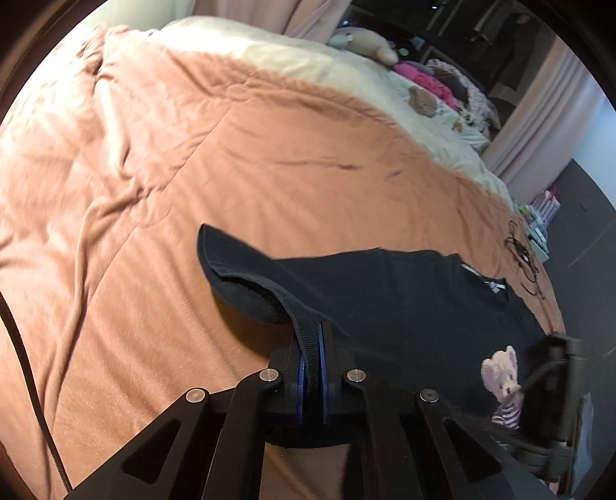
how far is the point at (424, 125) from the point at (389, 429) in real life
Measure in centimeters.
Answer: 90.7
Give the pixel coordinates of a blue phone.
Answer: Not in the image
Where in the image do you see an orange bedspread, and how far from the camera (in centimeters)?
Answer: (193, 154), 27.5 cm
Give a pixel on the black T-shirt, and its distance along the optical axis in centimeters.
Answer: (404, 292), 25.8 cm
